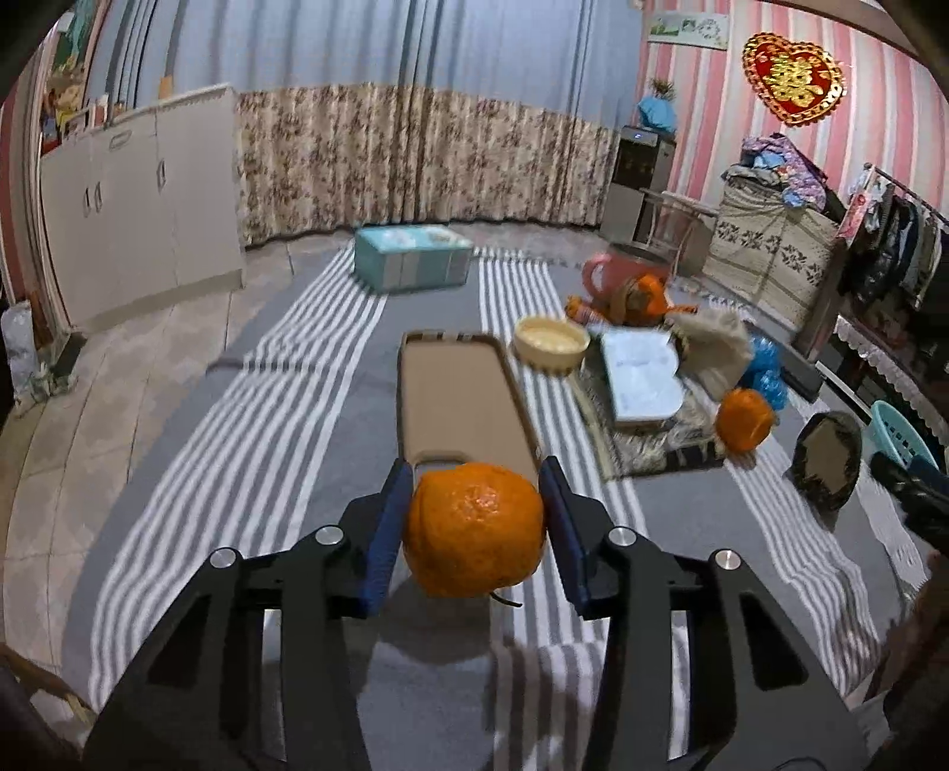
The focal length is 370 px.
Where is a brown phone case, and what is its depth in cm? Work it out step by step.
Pixel: (462, 391)
Endpoints: (398, 403), (527, 410)
Apparent size = sqrt((527 - 398)**2 + (410 - 403)**2) = 129 px
Real size ~ 7.9 cm
Depth = focal length * real size / apparent size = 370 * 7.9 / 129 = 22.7 cm
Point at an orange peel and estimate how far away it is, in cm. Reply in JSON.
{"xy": [473, 526], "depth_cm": 9.0}
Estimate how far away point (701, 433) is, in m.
0.207
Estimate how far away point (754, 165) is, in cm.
144.8
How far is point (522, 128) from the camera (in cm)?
215.7
